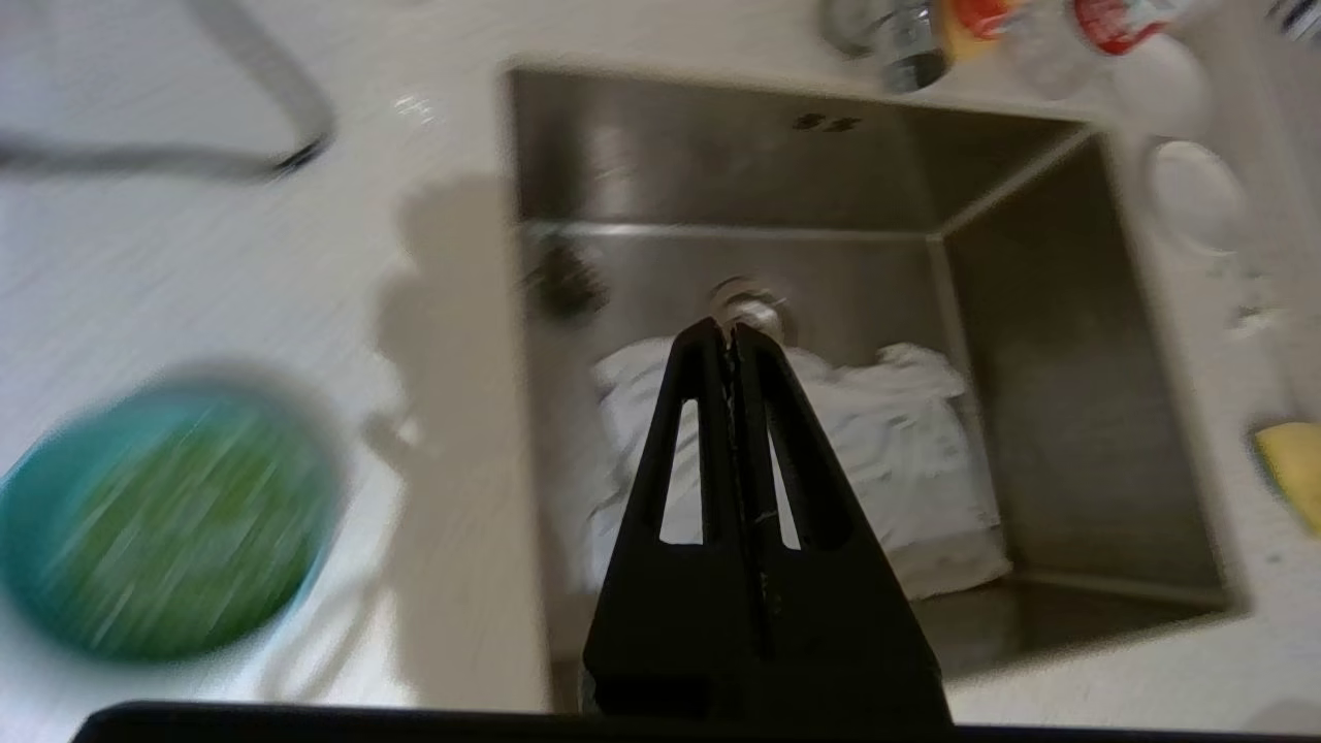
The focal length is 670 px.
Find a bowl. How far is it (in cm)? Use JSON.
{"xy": [156, 520], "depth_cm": 30.1}
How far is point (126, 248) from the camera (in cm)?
32.5
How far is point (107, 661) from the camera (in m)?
0.279
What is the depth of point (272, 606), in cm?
30.1
